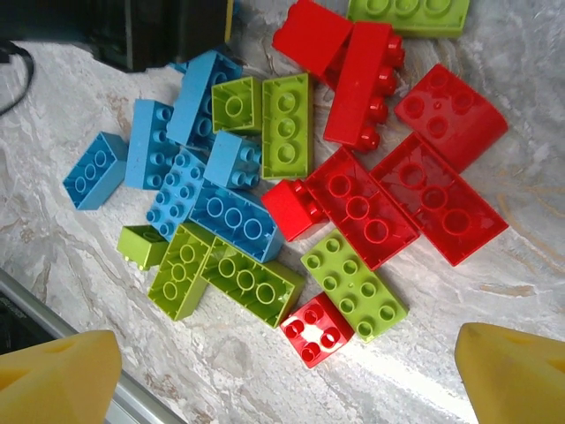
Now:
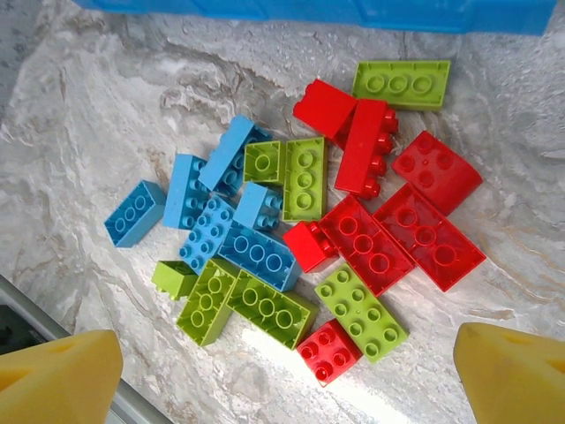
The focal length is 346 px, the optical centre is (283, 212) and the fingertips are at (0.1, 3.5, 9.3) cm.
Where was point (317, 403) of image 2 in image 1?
[304, 381]
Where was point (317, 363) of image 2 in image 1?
[302, 343]
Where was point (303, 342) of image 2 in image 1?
[287, 319]
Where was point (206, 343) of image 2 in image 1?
[181, 316]
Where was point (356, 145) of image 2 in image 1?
[350, 85]
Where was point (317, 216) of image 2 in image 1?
[302, 172]
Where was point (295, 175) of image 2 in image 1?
[275, 122]
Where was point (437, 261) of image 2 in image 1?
[446, 229]
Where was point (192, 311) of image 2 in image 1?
[164, 282]
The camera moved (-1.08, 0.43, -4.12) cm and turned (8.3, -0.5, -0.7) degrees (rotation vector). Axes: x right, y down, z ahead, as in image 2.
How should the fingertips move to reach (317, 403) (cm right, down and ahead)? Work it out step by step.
Same point in image 1: (304, 381)
Lens distortion: small
Without the rotation = (304, 381) rotated by (-8.3, 0.5, 0.7) degrees = (306, 449)
Shift in y = 449 - 403 = 46 px
Pixels from centre = 449 - 212 = 237 px
Depth = (focal length * move down - pixels from centre * move ahead) / shift = (346 * 0.43 - 237 * (-4.12)) / 46 = (148.78 - (-976.44)) / 46 = 1125.22 / 46 = 24.5 cm
Right of the camera = (x - centre x) * depth / focal length = (317 - 283) * 24.5 / 346 = 2.4 cm
Down from the camera = (y - centre y) * depth / focal length = (403 - 212) * 24.5 / 346 = 13.5 cm
Offset = (right, down, depth) - fingertips = (2.4, 13.5, 24.5) - (0.1, 3.5, 9.3) = (2.3, 10.0, 15.2) cm
If I closed now, would that point be between the fingertips? no
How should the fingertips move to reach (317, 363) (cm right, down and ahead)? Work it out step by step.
Same point in image 1: (302, 343)
Lens distortion: small
Without the rotation = (302, 343) rotated by (-8.3, 0.5, 0.7) degrees = (304, 404)
Shift in y = 404 - 363 = 41 px
Pixels from centre = 404 - 212 = 192 px
Depth = (focal length * move down - pixels from centre * move ahead) / shift = (346 * 0.43 - 192 * (-4.12)) / 41 = (148.78 - (-791.04)) / 41 = 939.82 / 41 = 22.9 cm
Right of the camera = (x - centre x) * depth / focal length = (317 - 283) * 22.9 / 346 = 2.3 cm
Down from the camera = (y - centre y) * depth / focal length = (363 - 212) * 22.9 / 346 = 10.0 cm
Offset = (right, down, depth) - fingertips = (2.3, 10.0, 22.9) - (0.1, 3.5, 9.3) = (2.2, 6.5, 13.6) cm
If I closed now, would that point be between the fingertips? no
